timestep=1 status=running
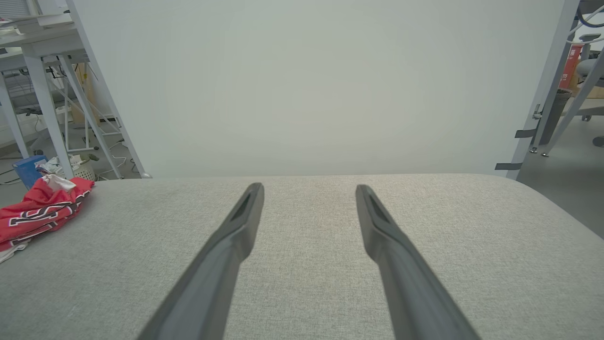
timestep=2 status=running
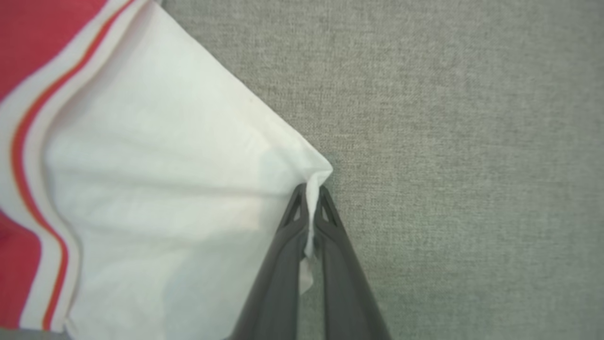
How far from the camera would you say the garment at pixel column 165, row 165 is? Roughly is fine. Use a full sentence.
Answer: In this image, the depth of the garment at pixel column 165, row 165 is roughly 4 inches.
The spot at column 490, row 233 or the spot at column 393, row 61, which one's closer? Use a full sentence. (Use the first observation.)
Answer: In the depth comparison of the spot at column 393, row 61 and the spot at column 490, row 233, the closer one is the spot at column 490, row 233.
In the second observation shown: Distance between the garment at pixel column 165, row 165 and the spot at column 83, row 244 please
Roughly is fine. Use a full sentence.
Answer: Measured in 3D, the distance from the garment at pixel column 165, row 165 to the spot at column 83, row 244 is 2 inches.
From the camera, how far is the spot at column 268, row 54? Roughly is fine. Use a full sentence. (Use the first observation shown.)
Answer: The spot at column 268, row 54 appears at a camera distance of 23 inches.
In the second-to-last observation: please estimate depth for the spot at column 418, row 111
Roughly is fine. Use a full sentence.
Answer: The distance between the camera and the spot at column 418, row 111 comes out to 23 inches.
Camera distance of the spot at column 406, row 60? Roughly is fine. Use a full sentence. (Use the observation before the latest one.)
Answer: The estimated depth of the spot at column 406, row 60 from the camera is 21 inches.
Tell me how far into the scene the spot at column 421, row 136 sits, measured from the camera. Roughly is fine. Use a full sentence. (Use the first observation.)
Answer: The camera is separated from the spot at column 421, row 136 by 24 inches.
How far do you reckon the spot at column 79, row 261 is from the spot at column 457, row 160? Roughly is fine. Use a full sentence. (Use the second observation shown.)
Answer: Between the spot at column 79, row 261 and the spot at column 457, row 160, the distance is 7 inches.
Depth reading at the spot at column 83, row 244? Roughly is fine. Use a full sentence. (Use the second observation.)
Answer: Relative to the camera, the spot at column 83, row 244 sits at a depth of 4 inches.
